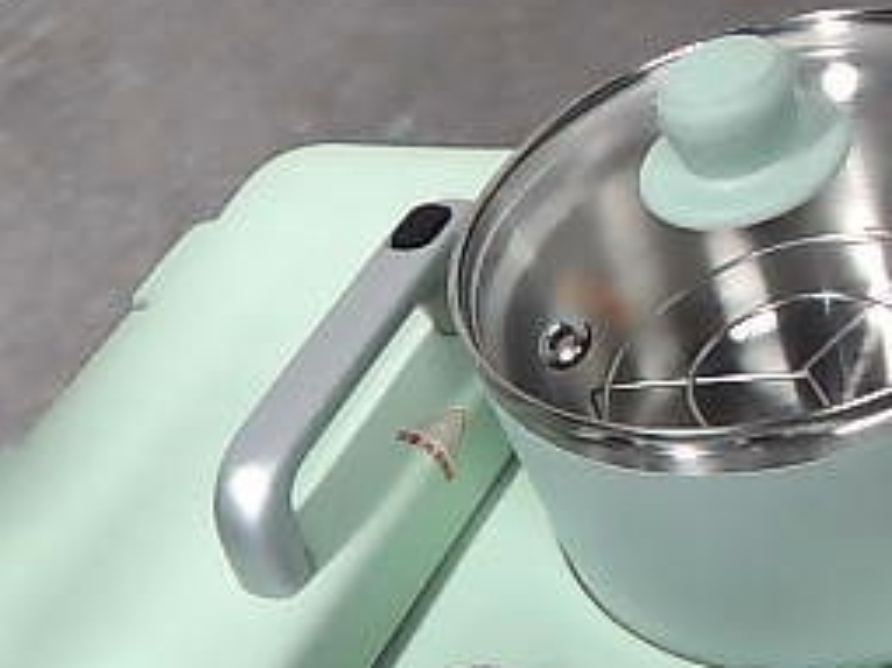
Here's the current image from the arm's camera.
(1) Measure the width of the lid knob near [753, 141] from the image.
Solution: Just about 4.2cm.
